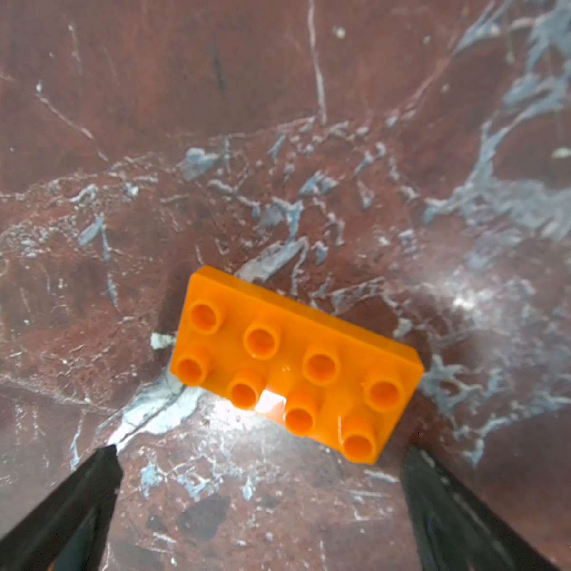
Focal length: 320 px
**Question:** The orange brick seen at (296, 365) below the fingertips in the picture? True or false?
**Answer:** false

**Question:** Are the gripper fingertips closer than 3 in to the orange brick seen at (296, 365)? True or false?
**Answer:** true

